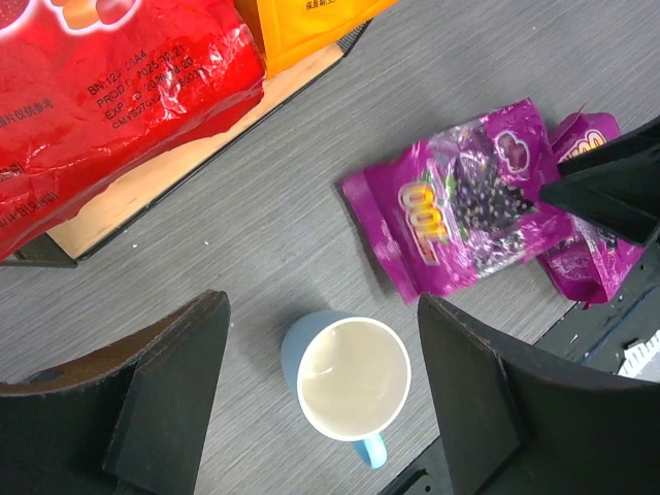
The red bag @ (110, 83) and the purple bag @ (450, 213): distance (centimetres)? 27.4
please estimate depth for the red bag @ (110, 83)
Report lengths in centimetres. 12.2
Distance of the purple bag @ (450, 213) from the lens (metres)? 0.338
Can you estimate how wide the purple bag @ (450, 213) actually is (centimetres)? 16.8
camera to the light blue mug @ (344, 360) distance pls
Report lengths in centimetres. 36.6
